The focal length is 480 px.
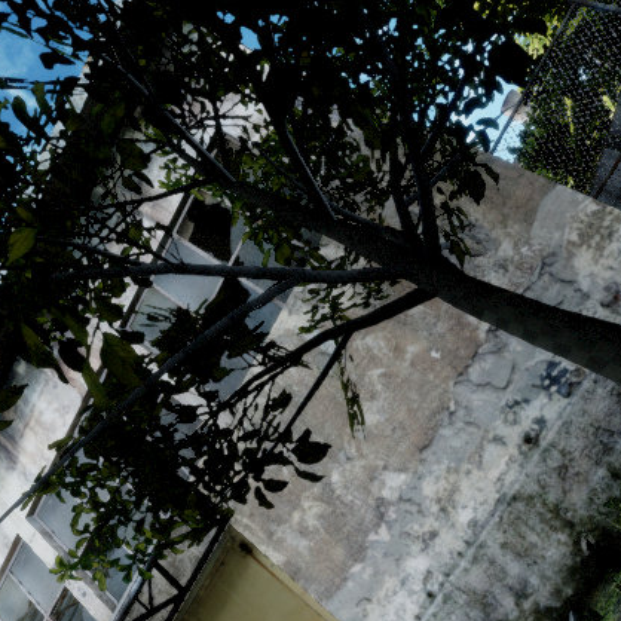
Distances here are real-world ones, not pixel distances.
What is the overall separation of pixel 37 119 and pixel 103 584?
468 cm

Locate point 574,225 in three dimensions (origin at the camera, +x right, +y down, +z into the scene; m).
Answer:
(3.22, -1.02, 5.62)

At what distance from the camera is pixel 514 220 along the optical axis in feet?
19.5

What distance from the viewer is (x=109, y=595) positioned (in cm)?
816

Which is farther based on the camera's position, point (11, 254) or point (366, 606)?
point (366, 606)

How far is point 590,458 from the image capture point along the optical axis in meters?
5.13

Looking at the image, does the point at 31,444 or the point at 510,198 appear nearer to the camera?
the point at 510,198

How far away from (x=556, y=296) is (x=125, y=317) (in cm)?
689

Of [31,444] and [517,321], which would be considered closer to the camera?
[517,321]

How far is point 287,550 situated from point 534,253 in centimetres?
532

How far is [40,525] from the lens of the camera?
9.05m

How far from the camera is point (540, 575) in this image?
5.16 metres

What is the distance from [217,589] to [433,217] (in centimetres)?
663

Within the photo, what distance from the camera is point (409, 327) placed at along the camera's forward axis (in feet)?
20.8

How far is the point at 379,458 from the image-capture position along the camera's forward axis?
6.25 metres

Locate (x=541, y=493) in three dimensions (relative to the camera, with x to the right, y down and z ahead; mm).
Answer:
(2814, 2232, 5297)

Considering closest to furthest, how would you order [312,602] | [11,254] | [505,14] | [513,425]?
[11,254]
[505,14]
[513,425]
[312,602]

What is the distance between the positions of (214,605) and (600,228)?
756cm

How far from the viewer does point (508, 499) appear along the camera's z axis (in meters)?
5.45

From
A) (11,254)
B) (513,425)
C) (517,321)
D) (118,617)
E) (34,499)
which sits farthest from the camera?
(34,499)

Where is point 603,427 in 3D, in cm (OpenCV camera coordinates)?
(344, 137, 512)

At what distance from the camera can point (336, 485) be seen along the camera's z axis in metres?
6.47

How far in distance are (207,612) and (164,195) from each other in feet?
20.7
